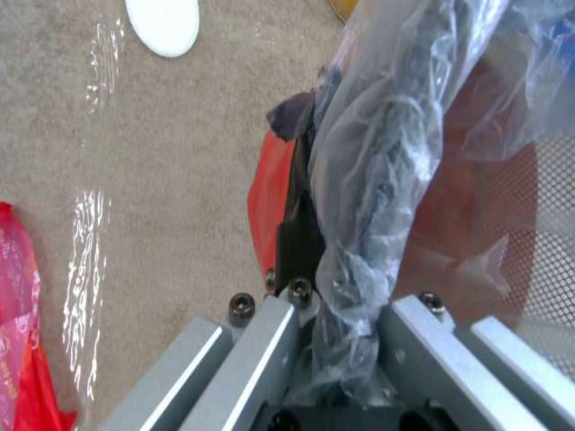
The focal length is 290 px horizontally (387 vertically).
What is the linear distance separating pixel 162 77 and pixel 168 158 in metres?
0.10

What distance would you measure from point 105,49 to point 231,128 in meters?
0.19

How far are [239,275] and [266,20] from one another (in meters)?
0.34

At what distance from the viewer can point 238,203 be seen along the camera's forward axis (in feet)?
1.46

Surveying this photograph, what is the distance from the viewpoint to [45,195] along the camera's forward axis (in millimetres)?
360

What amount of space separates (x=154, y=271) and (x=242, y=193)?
0.15 meters

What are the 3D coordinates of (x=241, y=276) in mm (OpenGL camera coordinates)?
(-66, -67, -430)

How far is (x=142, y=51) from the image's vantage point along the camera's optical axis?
0.43 meters

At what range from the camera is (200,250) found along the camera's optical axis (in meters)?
0.41

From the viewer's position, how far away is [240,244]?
0.44m

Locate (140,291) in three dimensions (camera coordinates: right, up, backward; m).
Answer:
(-0.191, -0.075, -0.380)

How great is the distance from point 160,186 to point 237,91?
16.8cm

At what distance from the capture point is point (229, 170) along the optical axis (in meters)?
0.45

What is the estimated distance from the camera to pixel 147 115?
1.376 ft

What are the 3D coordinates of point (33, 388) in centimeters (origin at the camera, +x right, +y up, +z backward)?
(-27.4, -14.0, -31.4)

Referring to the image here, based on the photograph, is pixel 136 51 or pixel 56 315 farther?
pixel 136 51

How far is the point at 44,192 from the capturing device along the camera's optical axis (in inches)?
14.19

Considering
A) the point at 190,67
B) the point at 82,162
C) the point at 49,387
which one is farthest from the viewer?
the point at 190,67

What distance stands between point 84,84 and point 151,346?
0.28m

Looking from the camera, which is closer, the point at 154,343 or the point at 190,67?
the point at 154,343

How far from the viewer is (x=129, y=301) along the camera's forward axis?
0.37 meters

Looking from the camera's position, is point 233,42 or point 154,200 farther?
point 233,42

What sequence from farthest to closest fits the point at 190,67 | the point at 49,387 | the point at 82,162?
the point at 190,67 → the point at 82,162 → the point at 49,387
